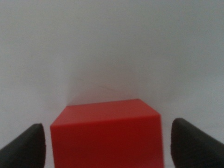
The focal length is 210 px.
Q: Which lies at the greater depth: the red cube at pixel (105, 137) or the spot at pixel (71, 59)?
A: The spot at pixel (71, 59).
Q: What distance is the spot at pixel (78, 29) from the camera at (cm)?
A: 14.4 centimetres.
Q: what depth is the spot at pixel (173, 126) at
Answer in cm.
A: 11.6 centimetres.
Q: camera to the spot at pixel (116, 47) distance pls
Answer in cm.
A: 14.6 centimetres.
